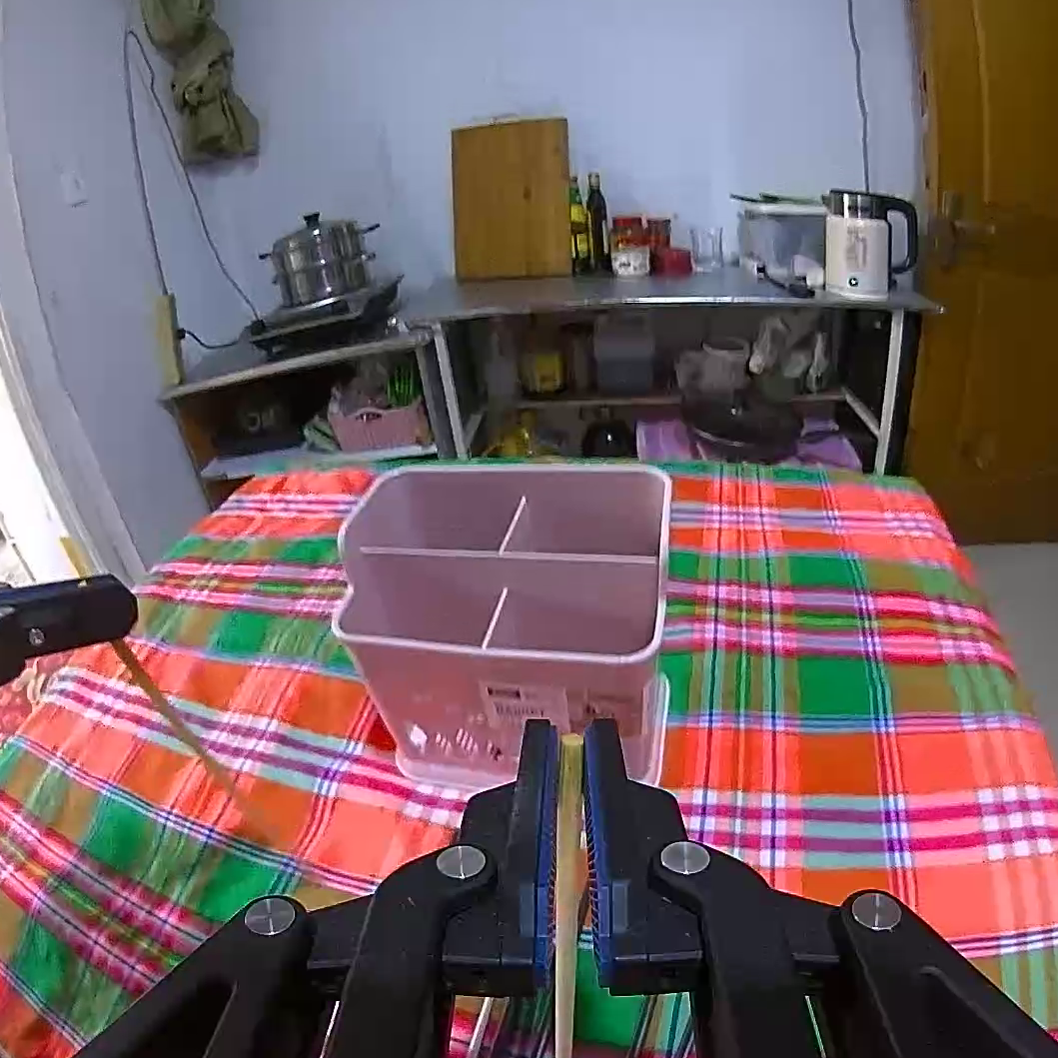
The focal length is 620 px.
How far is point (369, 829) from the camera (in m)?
0.297
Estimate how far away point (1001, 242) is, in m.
1.000
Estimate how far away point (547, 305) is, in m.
1.158
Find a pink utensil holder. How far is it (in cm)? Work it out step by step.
Location: (509, 594)
Endpoints: (333, 628), (664, 626)
Span in the image = √((664 − 333)² + (628 − 626)²) = 331 px
True span ≈ 15.2 cm
Depth = focal length × true span / span in the image = 620 × 15.2 / 331 = 28.5 cm
